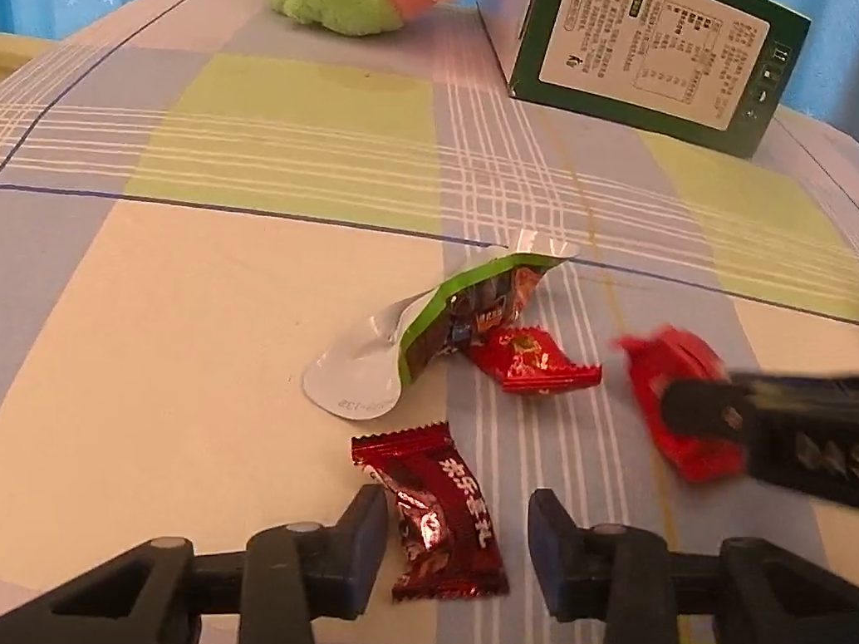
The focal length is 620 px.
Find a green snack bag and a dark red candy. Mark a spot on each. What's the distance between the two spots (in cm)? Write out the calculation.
Green snack bag: at (468, 317), depth: about 20.7 cm
Dark red candy: at (436, 506), depth: about 16.0 cm
Difference across the image: about 5.3 cm
Depth difference = 20.7 - 16.0 = 4.7 cm
Total distance = sqrt(difference across the image^2 + depth difference^2) = sqrt(5.3^2 + 4.7^2) = 7.1 cm
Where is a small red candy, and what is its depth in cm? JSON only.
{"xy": [530, 361], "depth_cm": 20.7}
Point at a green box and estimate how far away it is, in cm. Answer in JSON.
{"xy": [652, 42], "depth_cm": 37.4}
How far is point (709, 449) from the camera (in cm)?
20.3
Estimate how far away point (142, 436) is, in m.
0.172
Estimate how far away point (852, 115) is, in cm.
63.7
